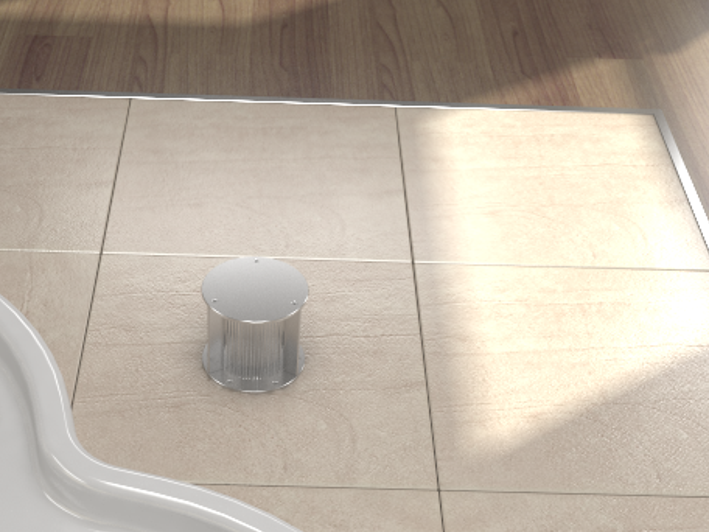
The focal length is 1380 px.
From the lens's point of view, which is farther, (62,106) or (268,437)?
(62,106)

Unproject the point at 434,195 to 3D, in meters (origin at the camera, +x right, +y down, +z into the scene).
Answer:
(0.14, -0.12, 2.38)

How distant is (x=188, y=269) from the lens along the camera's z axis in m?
2.17

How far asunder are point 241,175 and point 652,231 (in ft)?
2.31

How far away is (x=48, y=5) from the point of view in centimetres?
287

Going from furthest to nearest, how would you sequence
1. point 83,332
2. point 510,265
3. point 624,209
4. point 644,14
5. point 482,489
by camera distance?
point 644,14, point 624,209, point 510,265, point 83,332, point 482,489

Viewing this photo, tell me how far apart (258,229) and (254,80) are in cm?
50

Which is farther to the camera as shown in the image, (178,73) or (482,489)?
(178,73)

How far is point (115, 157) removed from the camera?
7.91 feet

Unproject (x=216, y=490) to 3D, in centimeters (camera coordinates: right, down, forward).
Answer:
(-18, 29, 179)

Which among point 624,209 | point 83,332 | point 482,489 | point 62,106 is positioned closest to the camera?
point 482,489

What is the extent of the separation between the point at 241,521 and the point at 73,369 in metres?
0.39

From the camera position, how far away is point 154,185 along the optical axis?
235cm

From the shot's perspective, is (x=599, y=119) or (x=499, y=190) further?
(x=599, y=119)

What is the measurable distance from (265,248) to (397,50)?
0.74 m

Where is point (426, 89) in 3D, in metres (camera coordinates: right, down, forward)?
(0.14, -0.34, 2.67)

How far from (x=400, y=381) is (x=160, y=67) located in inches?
39.2

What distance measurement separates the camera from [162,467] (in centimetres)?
182

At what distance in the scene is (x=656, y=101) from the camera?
2686 mm

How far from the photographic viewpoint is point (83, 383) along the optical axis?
76.3 inches

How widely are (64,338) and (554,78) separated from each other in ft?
3.91

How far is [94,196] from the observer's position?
2311 millimetres

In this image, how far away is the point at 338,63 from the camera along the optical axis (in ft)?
8.98
